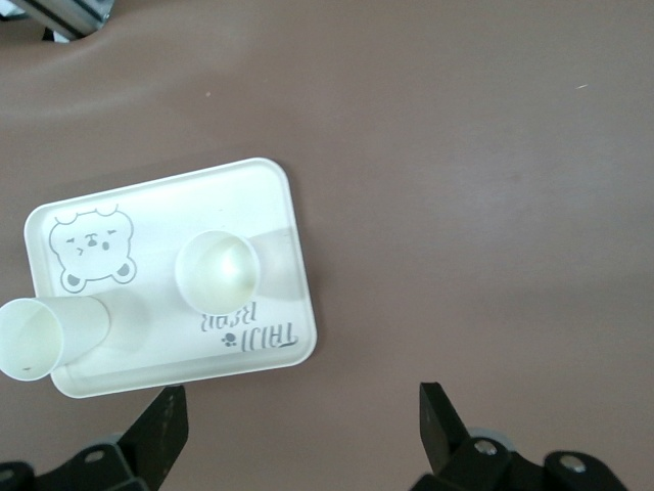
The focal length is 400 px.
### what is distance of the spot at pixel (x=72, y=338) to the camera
37.9 cm

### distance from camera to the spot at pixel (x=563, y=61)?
39.2 cm

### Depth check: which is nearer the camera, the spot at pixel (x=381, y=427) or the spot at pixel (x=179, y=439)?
the spot at pixel (x=179, y=439)

